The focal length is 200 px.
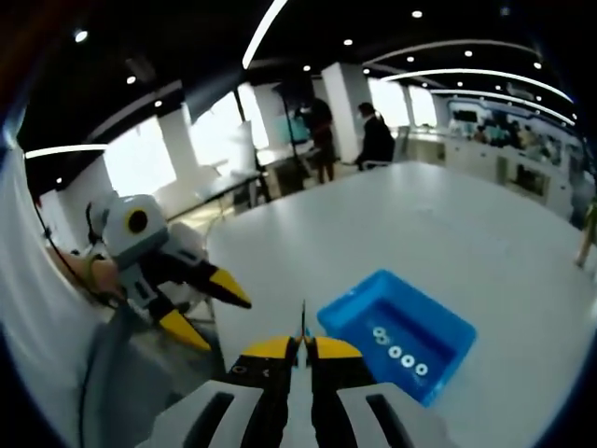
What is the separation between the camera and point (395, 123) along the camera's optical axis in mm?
3950

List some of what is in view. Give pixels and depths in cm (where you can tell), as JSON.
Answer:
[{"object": "tweezers", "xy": [303, 327]}, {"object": "container", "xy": [449, 368], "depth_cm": 15.6}]

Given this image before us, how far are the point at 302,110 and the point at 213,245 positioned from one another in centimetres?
181.3

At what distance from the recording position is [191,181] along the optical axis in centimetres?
353.9

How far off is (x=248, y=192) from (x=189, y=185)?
2.131m

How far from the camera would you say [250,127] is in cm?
71.7

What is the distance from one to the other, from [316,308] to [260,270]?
0.552 feet

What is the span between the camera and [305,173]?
248.4cm

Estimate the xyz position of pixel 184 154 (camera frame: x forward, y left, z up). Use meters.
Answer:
(3.255, 2.366, 1.721)

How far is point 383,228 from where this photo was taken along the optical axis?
0.469m

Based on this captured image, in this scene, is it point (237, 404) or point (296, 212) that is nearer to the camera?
point (237, 404)

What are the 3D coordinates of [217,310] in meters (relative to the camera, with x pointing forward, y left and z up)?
(0.341, 0.160, -0.136)

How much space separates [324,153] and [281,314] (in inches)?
94.01

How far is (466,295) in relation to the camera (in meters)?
0.240

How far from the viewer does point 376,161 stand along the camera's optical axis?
1.662m

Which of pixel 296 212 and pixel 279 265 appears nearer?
pixel 279 265

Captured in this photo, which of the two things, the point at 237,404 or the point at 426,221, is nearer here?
the point at 237,404

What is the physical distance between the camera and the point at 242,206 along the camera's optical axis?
2.333 meters
